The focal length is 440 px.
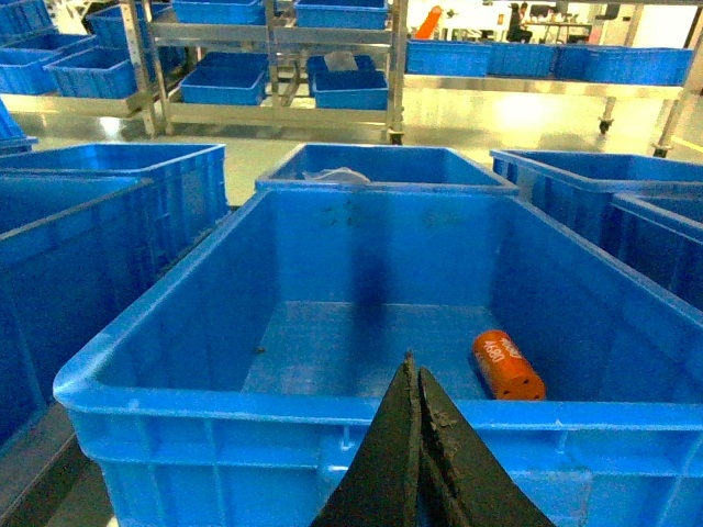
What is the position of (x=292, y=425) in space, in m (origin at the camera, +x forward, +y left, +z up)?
(0.167, 0.026, -0.058)

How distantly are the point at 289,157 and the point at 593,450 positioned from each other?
0.710m

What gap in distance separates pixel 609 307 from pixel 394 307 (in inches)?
12.01

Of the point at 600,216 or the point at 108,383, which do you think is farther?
the point at 600,216

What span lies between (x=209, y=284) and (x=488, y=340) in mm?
273

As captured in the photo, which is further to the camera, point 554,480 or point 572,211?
point 572,211

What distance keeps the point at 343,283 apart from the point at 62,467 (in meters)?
0.359

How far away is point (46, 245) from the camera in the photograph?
1.267 ft

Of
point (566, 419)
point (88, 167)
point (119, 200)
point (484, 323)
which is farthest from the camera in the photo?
point (88, 167)

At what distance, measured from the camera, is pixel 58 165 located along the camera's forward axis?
2.885 feet

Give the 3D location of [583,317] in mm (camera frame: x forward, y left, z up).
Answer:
(361, -184, -37)

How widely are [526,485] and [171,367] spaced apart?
0.200 m

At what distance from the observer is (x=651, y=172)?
0.958 meters

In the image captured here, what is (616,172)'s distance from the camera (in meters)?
1.032

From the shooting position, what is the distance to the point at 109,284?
1.620 feet

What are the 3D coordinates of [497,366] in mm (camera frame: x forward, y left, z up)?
(410, -127, -87)

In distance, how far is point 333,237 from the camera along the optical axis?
569 mm

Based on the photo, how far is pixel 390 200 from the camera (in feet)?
1.818

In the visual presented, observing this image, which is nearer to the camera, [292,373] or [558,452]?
[558,452]

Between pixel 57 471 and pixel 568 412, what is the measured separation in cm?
35.2

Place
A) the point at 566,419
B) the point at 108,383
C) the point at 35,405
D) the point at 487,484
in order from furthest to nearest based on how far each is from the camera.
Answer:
the point at 35,405 > the point at 108,383 > the point at 566,419 > the point at 487,484

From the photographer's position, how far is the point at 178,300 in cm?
26.8

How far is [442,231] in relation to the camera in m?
0.569
